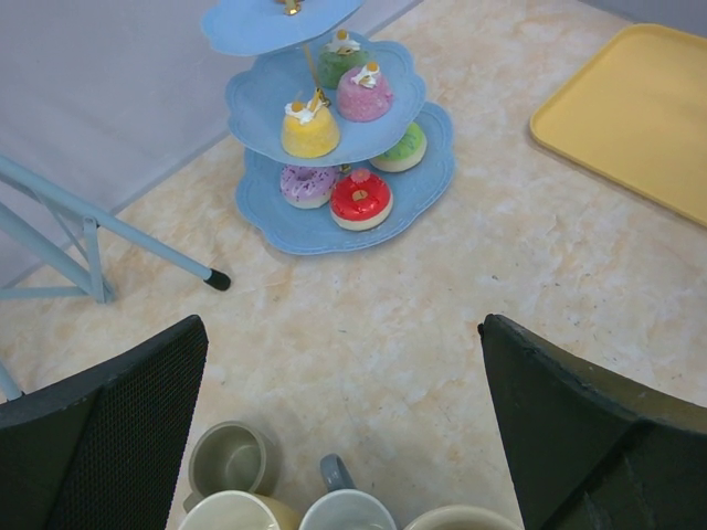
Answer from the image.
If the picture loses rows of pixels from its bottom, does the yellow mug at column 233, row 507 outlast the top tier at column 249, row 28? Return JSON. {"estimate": "no"}
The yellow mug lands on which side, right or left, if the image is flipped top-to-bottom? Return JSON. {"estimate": "left"}
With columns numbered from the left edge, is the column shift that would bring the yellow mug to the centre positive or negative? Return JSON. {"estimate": "positive"}
